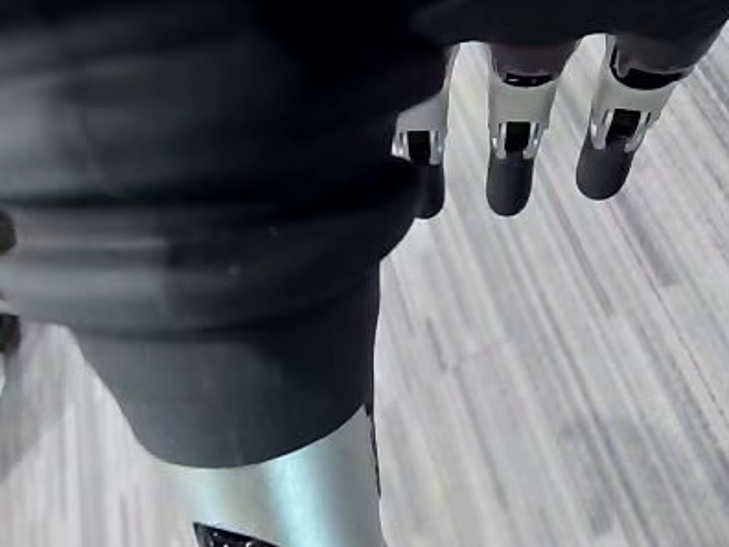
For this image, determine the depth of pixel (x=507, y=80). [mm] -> 128 mm
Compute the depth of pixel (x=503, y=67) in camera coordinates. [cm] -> 12.3 cm
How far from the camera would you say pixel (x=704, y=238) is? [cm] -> 54.1 cm
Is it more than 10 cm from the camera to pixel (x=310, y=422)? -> No
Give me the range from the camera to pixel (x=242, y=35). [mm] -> 49 mm
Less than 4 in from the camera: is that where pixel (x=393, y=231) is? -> Yes
